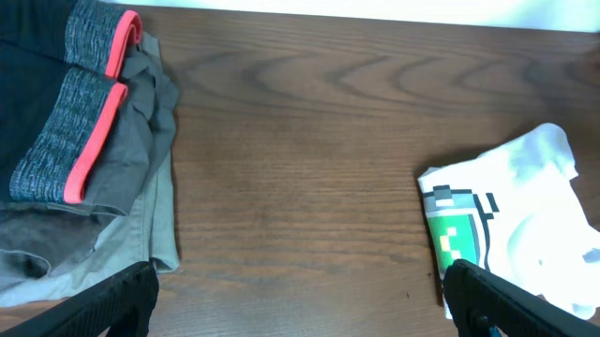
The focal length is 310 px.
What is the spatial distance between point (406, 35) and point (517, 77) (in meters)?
0.20

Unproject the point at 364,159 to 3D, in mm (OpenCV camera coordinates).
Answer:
(80, -12, 394)

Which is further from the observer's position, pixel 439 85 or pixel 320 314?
pixel 439 85

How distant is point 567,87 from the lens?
0.51 m

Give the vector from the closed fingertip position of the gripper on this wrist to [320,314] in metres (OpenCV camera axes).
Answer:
(0.020, 0.126, 0.238)

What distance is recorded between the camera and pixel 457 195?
0.36m

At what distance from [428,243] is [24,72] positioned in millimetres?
445

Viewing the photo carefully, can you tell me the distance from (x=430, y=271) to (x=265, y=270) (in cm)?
20.2

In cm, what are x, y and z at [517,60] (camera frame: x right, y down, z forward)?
(35.7, -18.1, 50.0)

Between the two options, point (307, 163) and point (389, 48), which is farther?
point (389, 48)

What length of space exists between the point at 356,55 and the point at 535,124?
0.30m

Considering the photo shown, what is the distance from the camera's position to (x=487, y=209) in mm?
355

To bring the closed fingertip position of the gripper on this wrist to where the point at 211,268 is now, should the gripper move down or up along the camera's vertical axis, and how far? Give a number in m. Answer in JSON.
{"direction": "down", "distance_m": 0.072}

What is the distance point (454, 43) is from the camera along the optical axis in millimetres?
480

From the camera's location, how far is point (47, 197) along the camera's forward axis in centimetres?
22.6

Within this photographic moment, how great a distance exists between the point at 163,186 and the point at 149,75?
11.2cm

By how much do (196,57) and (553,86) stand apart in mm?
565

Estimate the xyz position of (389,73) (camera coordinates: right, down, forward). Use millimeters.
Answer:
(126, -138, 439)

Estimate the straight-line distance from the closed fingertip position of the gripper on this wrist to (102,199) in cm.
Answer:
21.8

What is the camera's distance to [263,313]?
12.65 inches

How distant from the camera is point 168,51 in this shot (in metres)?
0.38

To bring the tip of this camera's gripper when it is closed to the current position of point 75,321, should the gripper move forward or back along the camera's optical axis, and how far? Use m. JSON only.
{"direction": "back", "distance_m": 0.035}

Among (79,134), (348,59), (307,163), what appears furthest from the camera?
(348,59)

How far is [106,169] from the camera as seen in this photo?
0.846ft

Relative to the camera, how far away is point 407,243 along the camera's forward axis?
0.38 m

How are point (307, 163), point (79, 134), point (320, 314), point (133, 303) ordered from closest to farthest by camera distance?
point (133, 303) → point (79, 134) → point (320, 314) → point (307, 163)

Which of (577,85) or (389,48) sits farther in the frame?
(577,85)
